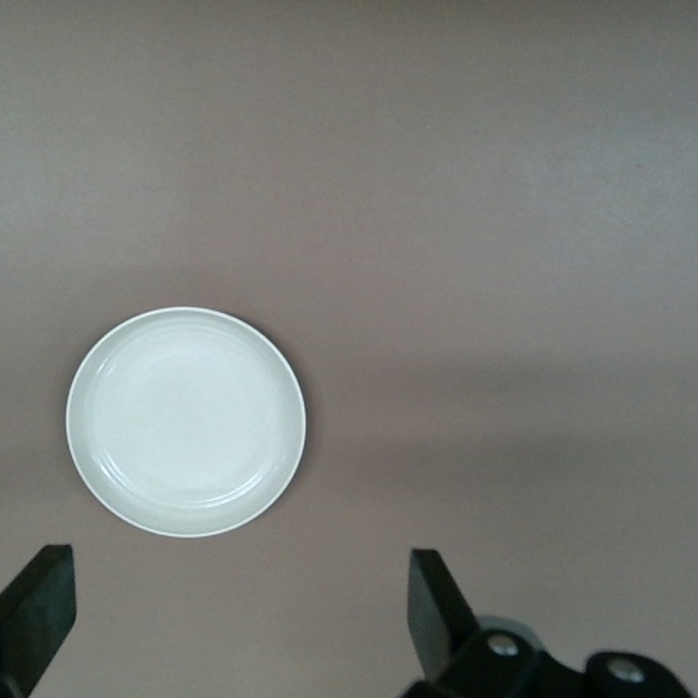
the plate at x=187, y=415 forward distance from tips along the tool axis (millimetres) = 326
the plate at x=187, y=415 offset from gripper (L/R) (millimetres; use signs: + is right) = -70
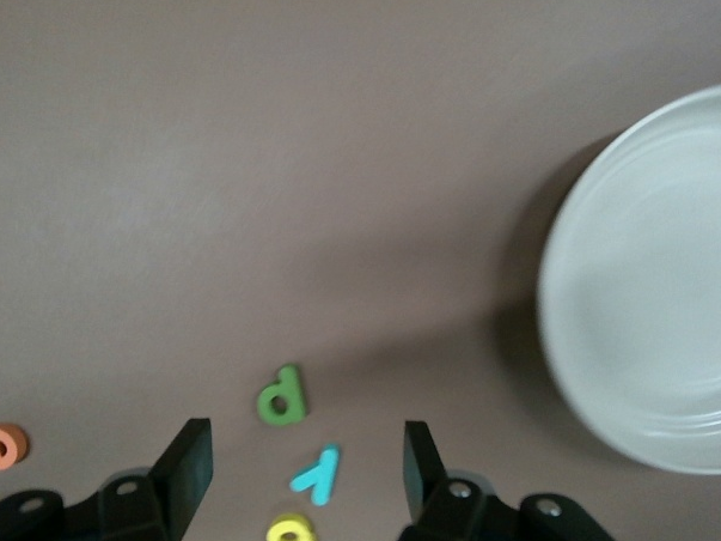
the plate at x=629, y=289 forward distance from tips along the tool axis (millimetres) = 91
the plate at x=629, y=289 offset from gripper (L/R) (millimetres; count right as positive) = 169
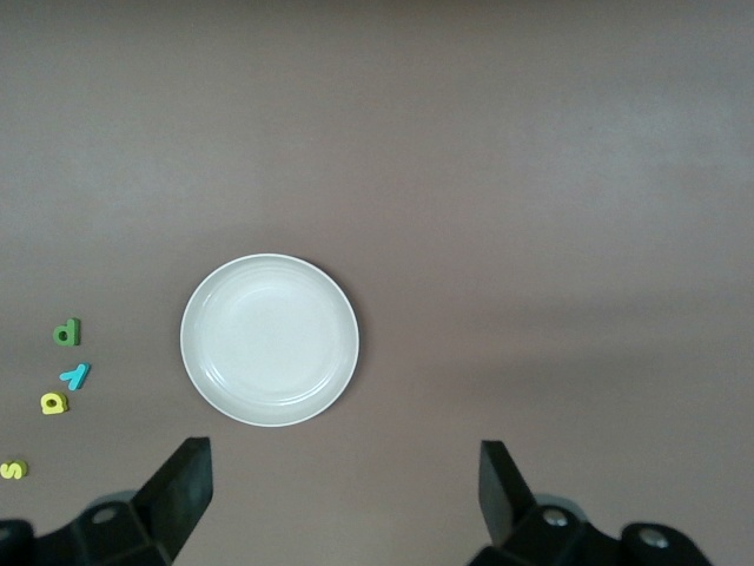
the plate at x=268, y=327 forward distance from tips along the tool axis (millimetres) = 362
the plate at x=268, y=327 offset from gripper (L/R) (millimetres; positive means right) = -115
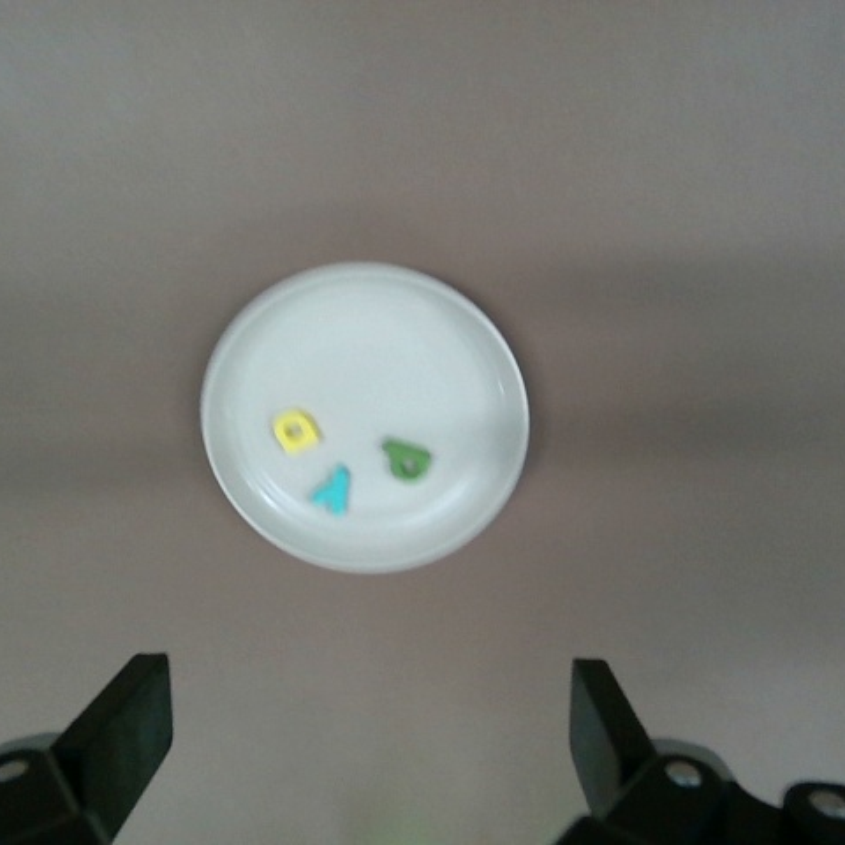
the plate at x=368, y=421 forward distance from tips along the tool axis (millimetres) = 277
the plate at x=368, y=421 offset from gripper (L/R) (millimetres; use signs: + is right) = -20
